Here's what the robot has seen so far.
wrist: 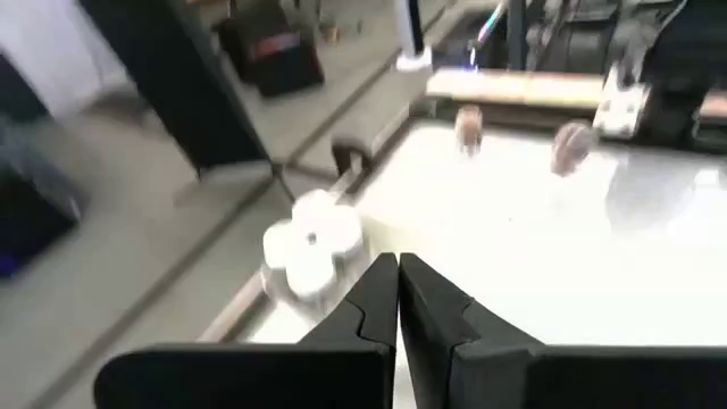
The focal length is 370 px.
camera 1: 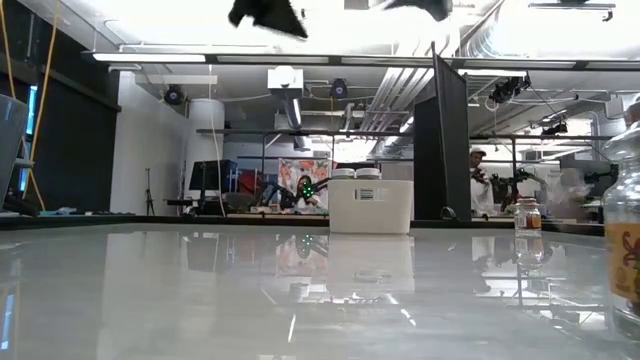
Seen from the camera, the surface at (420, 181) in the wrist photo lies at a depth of 55.3 cm.
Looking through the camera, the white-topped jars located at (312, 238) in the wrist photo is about 37.3 cm away.
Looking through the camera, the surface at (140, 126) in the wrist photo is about 336.4 cm away.
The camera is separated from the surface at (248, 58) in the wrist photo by 277.3 cm.
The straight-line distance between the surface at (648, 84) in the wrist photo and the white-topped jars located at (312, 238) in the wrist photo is 45.6 cm.
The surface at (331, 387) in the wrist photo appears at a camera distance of 3.4 cm.
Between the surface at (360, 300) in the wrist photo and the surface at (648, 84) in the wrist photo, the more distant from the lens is the surface at (648, 84) in the wrist photo.
